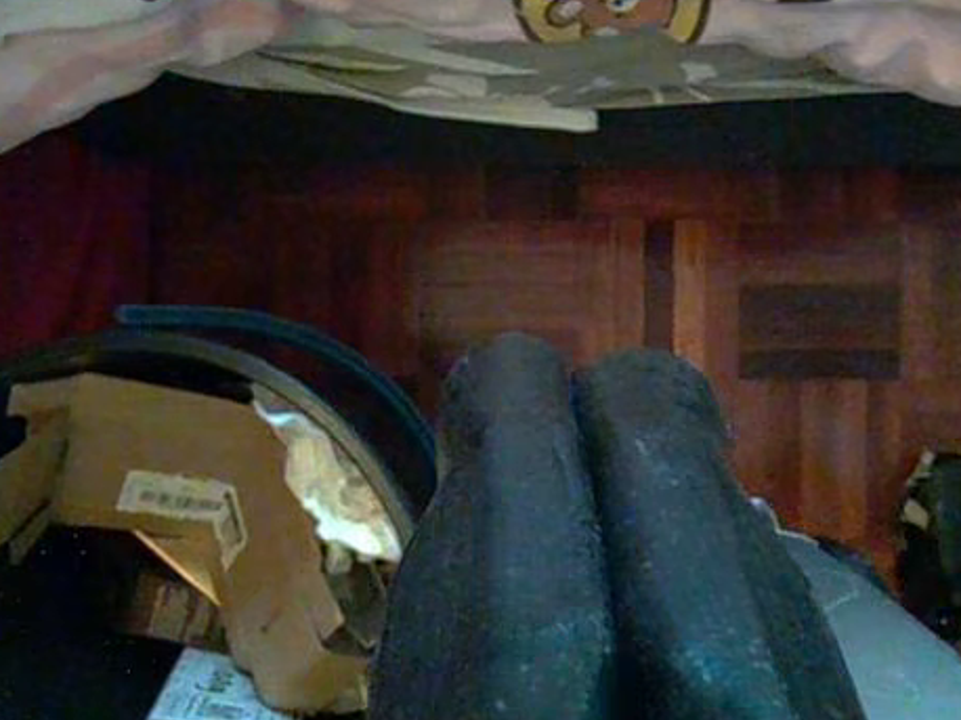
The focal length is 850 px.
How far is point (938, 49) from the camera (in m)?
0.32
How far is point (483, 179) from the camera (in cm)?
70.3
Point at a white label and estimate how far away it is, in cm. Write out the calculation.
Location: (177, 496)
Edge pixels: (128, 473), (246, 536)
Span in pixels = √((246 − 128)² + (536 − 473)²) = 134 px
Actual span ≈ 7.9 cm
Distance from the camera = focal length × actual span ÷ span in pixels = 850 × 7.9 ÷ 134 = 50.1 cm
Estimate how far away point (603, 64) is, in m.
0.39
